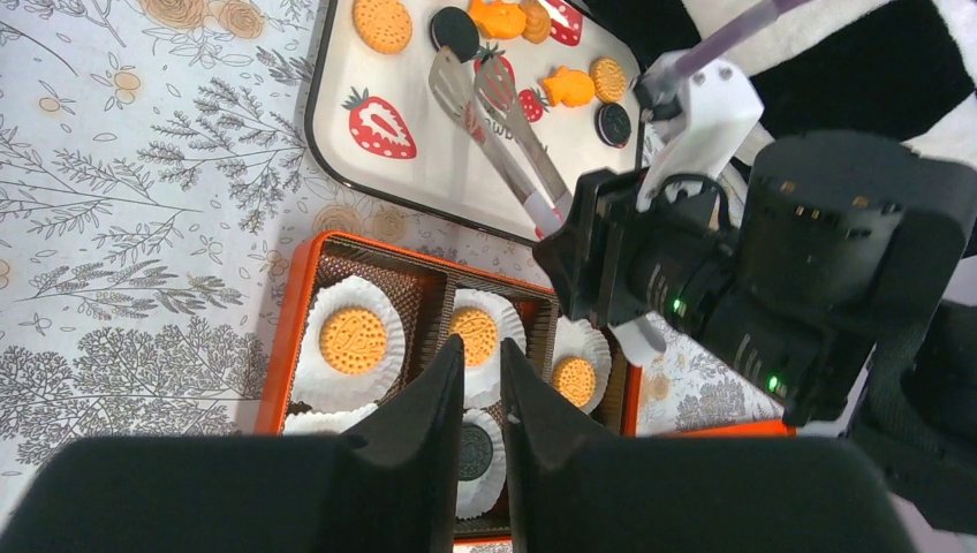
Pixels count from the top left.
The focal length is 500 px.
Operator: Which wording, farther from or closer to, turns 'the white fluted paper cup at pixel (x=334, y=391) is ___ the lens than the yellow cookie at pixel (x=608, y=75)' into an incorrect statement?
Robot: farther from
Operator: Scanning the photo from top to bottom, do you reach the yellow cookie at pixel (x=608, y=75) after the white fluted paper cup?
Robot: no
Operator: Would the yellow cookie at pixel (x=608, y=75) need a longer hook than the orange-yellow cookie at pixel (x=354, y=333) to pull it in to the camera?
Robot: yes
Operator: From the camera's perspective, is 'to the right of the yellow cookie at pixel (x=608, y=75)' a wrong description of where the white fluted paper cup is?
Robot: yes
Operator: Would lifting the white fluted paper cup straight up in the picture leave it on the left side of the image?
Robot: yes
